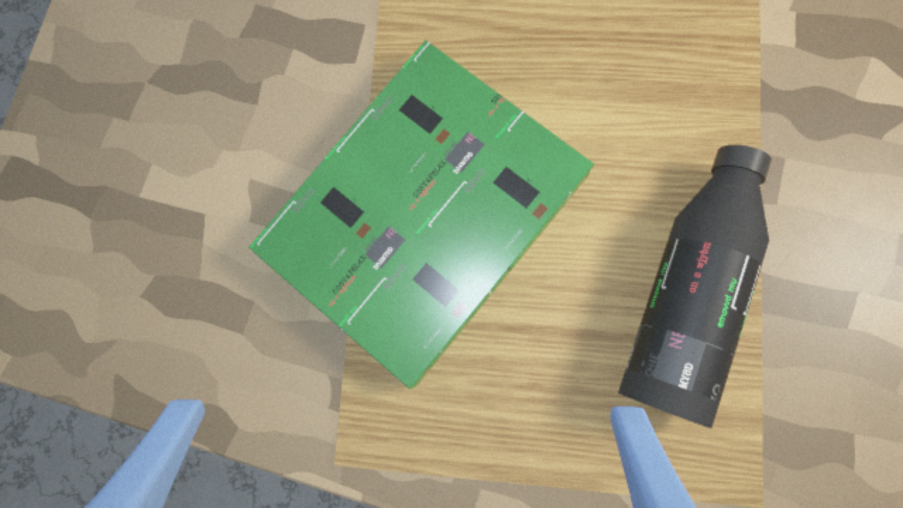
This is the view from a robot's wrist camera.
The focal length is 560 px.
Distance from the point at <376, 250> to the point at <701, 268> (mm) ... 188 millimeters
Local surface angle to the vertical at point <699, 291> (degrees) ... 72 degrees
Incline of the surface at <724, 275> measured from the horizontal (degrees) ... 4 degrees
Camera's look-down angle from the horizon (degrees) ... 80 degrees
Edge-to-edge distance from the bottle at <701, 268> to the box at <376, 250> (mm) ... 58 millimeters
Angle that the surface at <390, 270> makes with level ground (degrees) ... 0 degrees
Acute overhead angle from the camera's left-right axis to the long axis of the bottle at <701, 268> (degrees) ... 70 degrees
